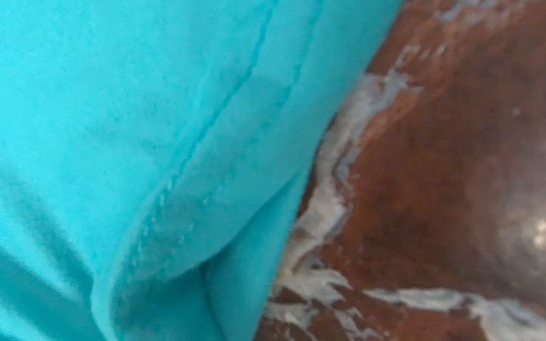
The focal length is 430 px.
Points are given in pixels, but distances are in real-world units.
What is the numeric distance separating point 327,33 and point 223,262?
0.168 feet

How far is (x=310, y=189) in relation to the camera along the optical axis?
0.094m

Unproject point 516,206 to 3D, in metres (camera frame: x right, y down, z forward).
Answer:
(0.042, 0.006, 0.087)

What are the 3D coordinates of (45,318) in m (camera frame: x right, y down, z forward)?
(-0.065, 0.040, 0.113)

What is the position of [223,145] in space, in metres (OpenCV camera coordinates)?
(-0.011, -0.005, 0.087)

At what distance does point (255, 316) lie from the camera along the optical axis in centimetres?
10.1

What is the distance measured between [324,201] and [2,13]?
0.082 meters

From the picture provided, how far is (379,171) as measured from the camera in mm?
90

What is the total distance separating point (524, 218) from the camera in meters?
0.087

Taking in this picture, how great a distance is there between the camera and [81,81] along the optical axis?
0.298ft

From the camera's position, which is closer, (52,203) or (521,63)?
(521,63)

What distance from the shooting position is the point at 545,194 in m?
0.086

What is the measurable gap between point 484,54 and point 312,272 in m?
0.051

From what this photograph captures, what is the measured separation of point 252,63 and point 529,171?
0.168 feet

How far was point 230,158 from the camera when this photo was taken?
88mm

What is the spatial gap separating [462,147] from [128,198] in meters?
0.070

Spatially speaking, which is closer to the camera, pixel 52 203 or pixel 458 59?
pixel 458 59

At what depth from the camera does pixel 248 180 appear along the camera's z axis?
8.9 centimetres

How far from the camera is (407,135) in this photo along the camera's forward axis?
3.42 inches
